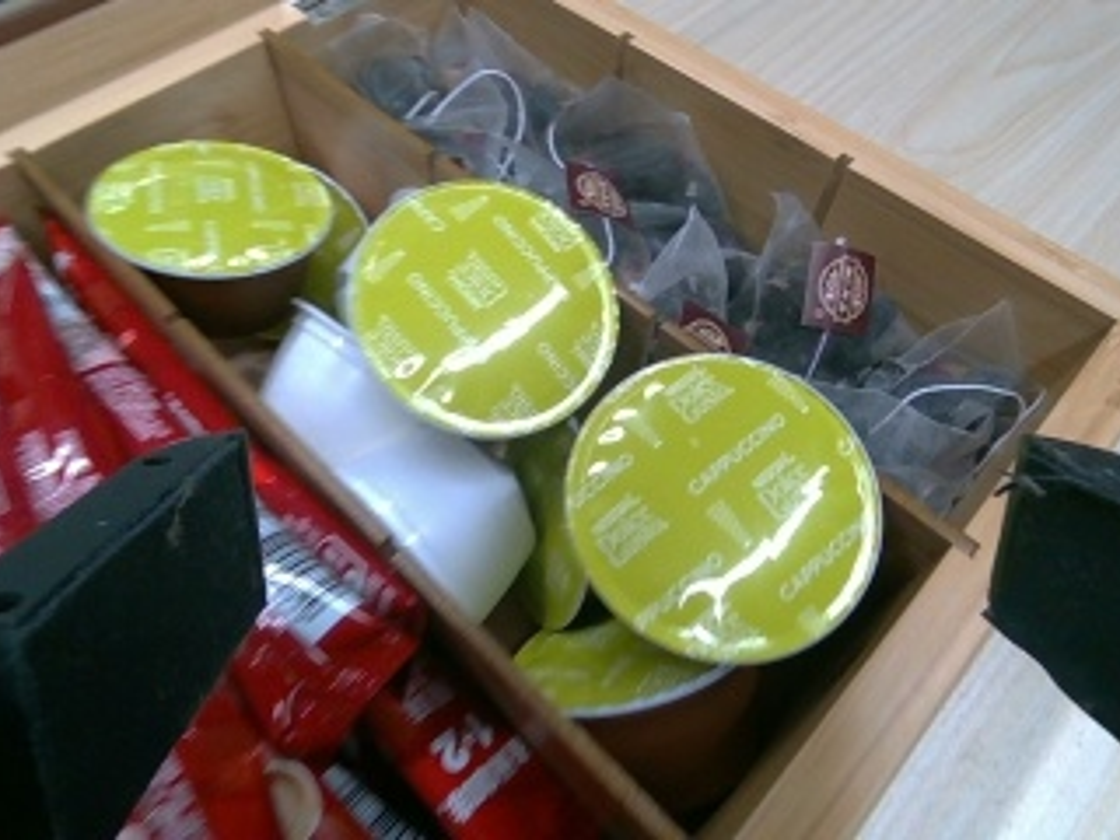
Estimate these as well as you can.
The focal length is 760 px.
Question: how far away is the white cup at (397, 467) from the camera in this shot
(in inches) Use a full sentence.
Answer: The depth of the white cup at (397, 467) is 6.3 in.

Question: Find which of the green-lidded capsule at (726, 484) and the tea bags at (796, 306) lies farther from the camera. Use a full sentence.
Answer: Between the green-lidded capsule at (726, 484) and the tea bags at (796, 306), the one lying at greater depth is the tea bags.

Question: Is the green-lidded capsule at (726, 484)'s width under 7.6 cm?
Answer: Yes.

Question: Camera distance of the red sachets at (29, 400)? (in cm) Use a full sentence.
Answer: The red sachets at (29, 400) is at a depth of 13.4 cm.

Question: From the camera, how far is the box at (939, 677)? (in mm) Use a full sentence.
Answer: The distance between the lens and the box at (939, 677) is 117 mm.

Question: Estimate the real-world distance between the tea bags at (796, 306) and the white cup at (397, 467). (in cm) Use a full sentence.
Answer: Measured in 3D, the distance from the tea bags at (796, 306) to the white cup at (397, 467) is 10.3 cm.

